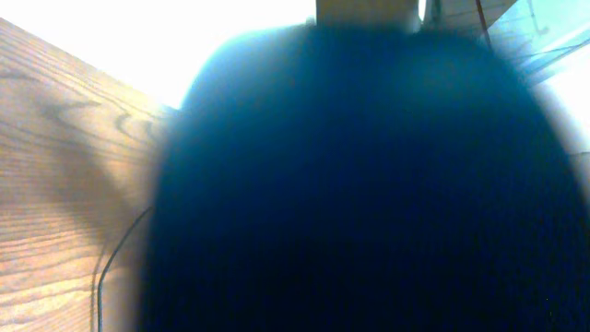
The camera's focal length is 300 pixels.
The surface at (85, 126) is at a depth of 0.446 metres.
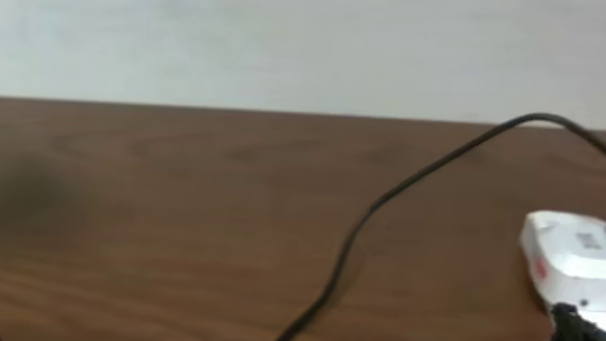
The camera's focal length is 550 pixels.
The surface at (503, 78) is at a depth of 0.589 metres.
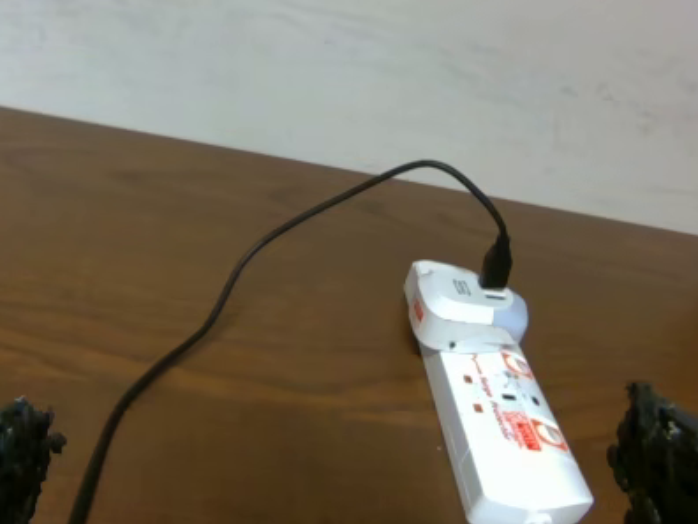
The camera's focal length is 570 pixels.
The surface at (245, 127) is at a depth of 0.587 metres.
